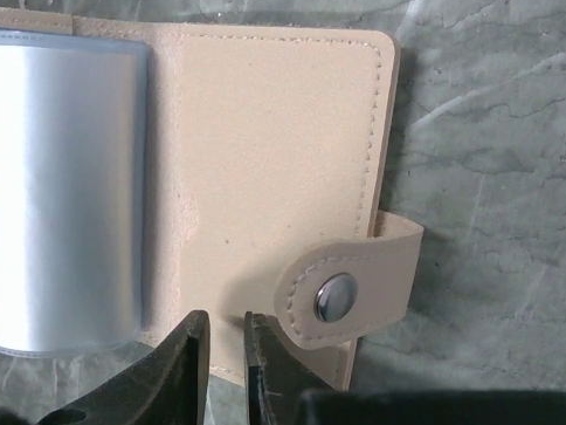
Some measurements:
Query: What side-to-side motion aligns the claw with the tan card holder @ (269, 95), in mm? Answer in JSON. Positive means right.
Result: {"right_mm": 11}
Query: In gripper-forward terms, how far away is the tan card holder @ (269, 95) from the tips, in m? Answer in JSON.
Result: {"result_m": 0.035}
